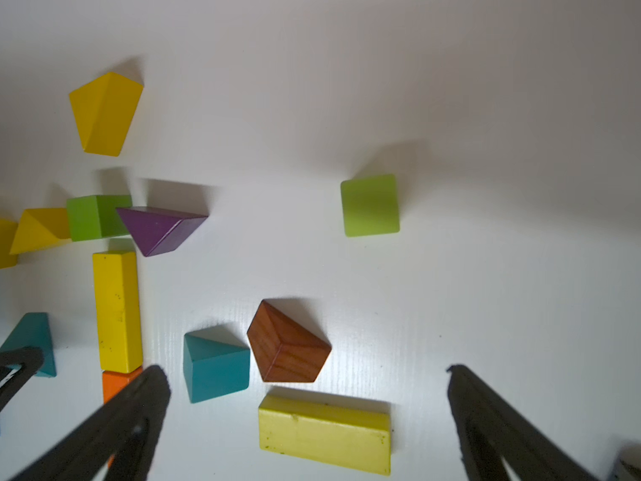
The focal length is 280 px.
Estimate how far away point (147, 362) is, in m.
0.240
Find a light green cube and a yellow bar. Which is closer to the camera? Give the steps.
Light green cube: pixel (368, 194), depth ≈ 15.7 cm
Yellow bar: pixel (337, 435), depth ≈ 18.8 cm
Comparison: 15.7 < 18.8
Closer: light green cube
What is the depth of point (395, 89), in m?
0.180
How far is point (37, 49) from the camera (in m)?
0.246
